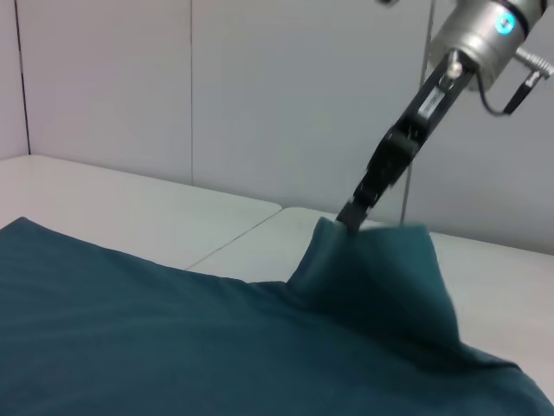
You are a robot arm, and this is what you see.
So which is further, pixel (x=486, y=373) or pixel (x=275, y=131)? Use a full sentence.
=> As for pixel (x=486, y=373) and pixel (x=275, y=131), the farther away is pixel (x=275, y=131).
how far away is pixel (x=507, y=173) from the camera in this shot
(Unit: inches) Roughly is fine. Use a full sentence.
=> In camera coordinates, pixel (x=507, y=173) has a depth of 30 inches.
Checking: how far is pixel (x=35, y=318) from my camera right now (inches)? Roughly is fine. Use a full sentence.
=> The estimated depth of pixel (x=35, y=318) from the camera is 20 inches.
